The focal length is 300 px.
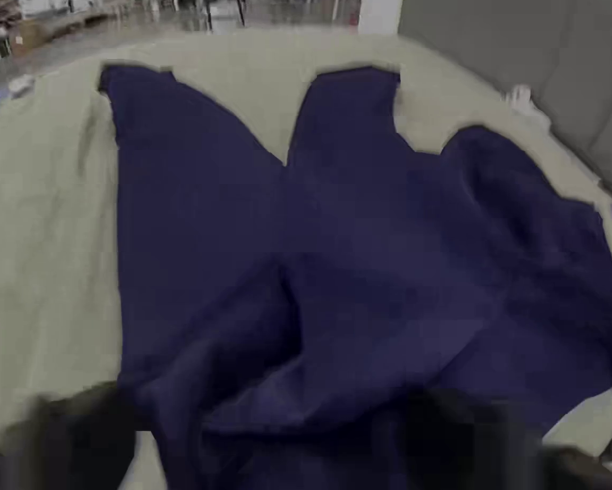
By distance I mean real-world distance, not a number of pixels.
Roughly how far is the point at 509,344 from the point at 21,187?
1.599 feet

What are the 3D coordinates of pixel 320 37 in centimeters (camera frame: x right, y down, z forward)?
(5.6, -57.0, 70.9)

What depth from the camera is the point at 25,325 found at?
152 mm

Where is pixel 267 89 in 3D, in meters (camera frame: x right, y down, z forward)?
(-0.053, -0.235, 0.415)

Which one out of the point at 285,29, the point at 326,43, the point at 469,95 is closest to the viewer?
the point at 469,95

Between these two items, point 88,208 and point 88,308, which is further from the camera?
point 88,208

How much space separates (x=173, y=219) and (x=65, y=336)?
0.395 ft

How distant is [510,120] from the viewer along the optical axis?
482 mm

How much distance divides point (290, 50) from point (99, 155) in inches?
19.08

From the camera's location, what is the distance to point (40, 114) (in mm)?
363

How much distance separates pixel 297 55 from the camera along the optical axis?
0.55 meters

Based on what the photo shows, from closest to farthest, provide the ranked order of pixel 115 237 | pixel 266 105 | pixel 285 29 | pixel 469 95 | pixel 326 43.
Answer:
pixel 115 237 → pixel 266 105 → pixel 469 95 → pixel 326 43 → pixel 285 29

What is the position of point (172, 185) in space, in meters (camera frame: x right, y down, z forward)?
(-0.113, -0.052, 0.239)

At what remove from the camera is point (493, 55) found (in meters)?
0.59

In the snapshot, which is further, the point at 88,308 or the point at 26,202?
the point at 26,202

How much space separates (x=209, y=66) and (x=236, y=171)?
1.213 ft

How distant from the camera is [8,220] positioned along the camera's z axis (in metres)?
0.21

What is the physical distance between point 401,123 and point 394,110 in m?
0.04

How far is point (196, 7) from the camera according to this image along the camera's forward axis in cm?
426.1

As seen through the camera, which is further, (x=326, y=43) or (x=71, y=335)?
(x=326, y=43)

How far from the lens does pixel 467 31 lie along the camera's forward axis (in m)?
0.63

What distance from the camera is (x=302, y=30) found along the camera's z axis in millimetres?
767

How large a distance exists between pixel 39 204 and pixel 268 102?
311 mm
